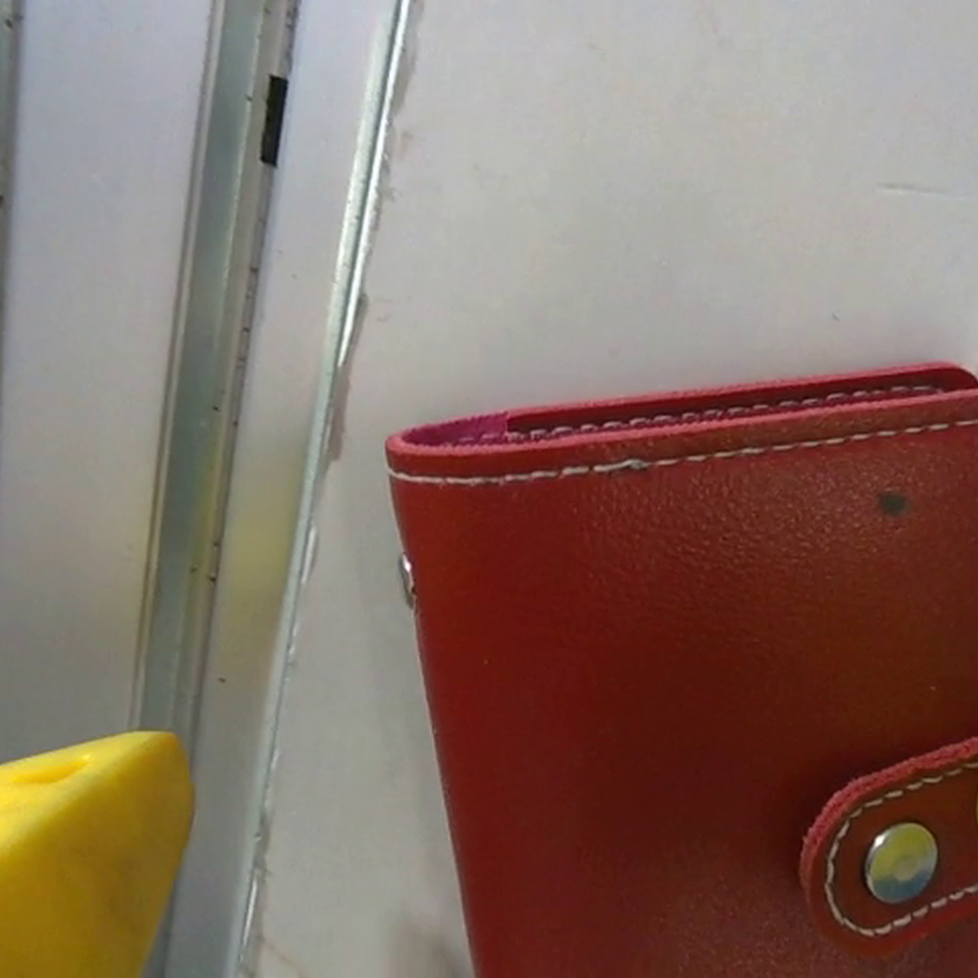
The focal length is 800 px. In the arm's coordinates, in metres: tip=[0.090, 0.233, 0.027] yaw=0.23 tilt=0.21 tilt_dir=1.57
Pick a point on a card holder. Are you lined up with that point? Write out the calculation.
Card holder: pixel (724, 653)
Where the gripper would land: (588, 775)
Offset right in the picture ≈ 0.014 m
Offset up in the picture ≈ 0.018 m
Picture right, in the arm's axes = (cos(yaw), sin(yaw)) = (cos(0.23), sin(0.23)) = (0.974, 0.228)
Picture up, in the arm's axes = (-sin(yaw), cos(yaw)) = (-0.228, 0.974)
Move = offset right * picture right + offset up * picture up = 0.014 * (0.974, 0.228) + 0.018 * (-0.228, 0.974) = (0.010, 0.021) m
Goal = tip + move = (0.090, 0.233) + (0.010, 0.021) = (0.100, 0.254) m
Length of the move = sqrt(0.010^2 + 0.021^2) = 0.023 m
Lined up (within 0.02 m)? 0.023 >= 0.02, so no
